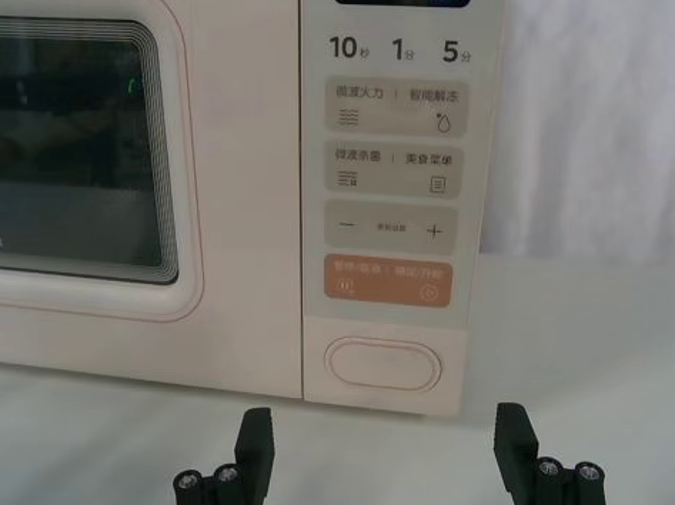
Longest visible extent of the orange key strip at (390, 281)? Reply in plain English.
Estimated 0.058 meters.
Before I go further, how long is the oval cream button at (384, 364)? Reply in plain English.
It measures roughly 0.058 meters.
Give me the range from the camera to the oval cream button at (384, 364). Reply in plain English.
0.278 meters or so.
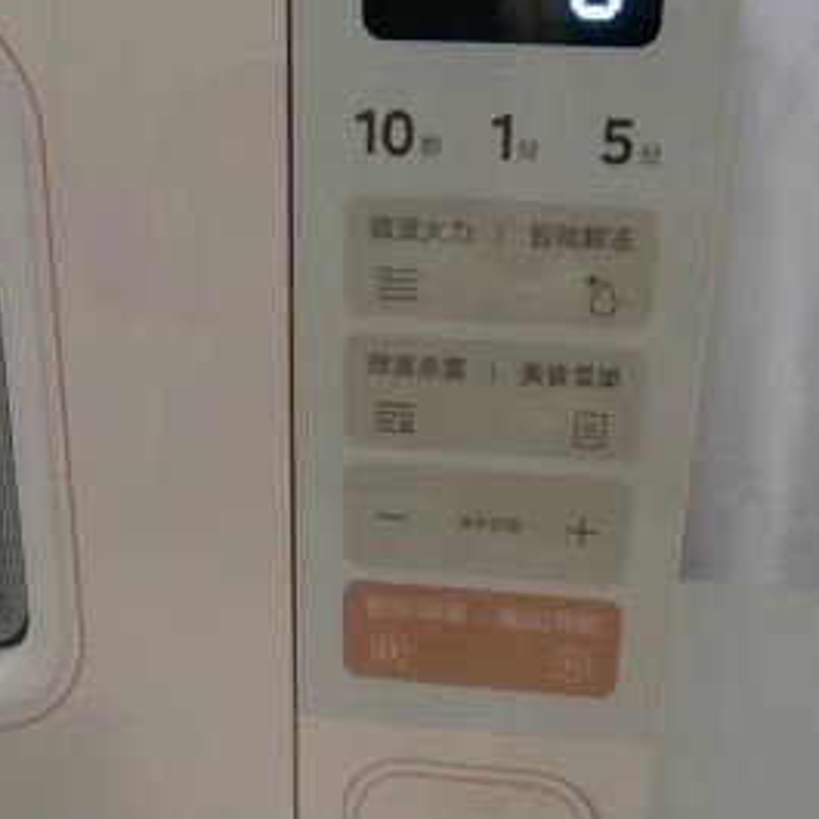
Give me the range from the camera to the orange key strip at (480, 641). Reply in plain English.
0.259 meters or so.
